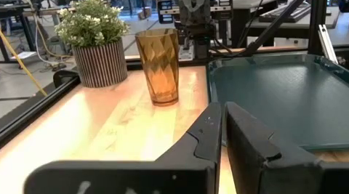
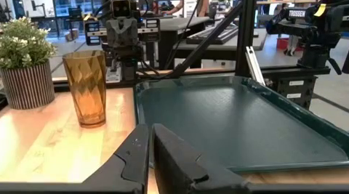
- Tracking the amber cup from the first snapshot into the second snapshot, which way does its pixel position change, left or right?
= left
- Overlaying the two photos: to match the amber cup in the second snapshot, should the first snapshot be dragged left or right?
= left
